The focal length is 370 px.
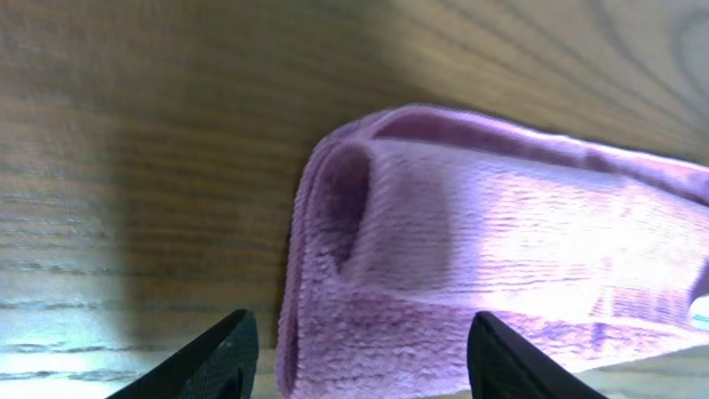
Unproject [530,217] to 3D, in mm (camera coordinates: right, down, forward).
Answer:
(72, 7, 150)

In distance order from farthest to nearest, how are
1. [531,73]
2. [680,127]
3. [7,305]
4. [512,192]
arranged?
[680,127] > [531,73] > [512,192] > [7,305]

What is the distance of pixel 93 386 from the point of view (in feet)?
0.358

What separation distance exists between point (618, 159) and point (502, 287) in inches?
4.73

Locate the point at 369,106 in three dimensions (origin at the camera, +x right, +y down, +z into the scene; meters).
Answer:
(0.006, -0.036, 0.143)

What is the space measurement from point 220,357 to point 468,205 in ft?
0.319

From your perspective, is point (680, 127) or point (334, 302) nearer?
point (334, 302)

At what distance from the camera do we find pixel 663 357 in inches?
10.03

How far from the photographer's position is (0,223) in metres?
0.098

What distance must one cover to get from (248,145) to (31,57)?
60 mm

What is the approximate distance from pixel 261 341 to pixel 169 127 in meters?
0.077

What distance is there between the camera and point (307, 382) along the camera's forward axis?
4.84 inches

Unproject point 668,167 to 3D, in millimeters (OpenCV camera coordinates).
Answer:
(197, -20, 228)

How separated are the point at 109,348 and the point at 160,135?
0.065 metres

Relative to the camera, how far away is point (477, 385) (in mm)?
87

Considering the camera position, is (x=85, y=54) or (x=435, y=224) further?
(x=435, y=224)

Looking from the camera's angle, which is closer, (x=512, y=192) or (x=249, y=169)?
(x=249, y=169)

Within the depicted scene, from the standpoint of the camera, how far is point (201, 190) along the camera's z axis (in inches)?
4.66

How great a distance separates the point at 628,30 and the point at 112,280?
0.928ft

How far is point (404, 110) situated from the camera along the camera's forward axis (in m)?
0.143

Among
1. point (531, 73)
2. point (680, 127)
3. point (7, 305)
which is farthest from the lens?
point (680, 127)

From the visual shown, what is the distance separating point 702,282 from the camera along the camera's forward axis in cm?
22.5

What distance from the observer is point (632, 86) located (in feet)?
0.717
